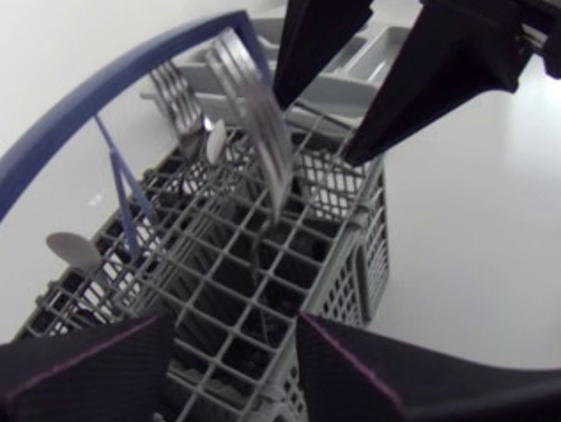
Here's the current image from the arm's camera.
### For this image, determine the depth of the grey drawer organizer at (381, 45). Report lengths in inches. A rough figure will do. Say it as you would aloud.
Twenty-one inches

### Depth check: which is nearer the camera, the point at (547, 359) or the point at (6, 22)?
The point at (547, 359)

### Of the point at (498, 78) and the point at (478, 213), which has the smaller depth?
The point at (498, 78)

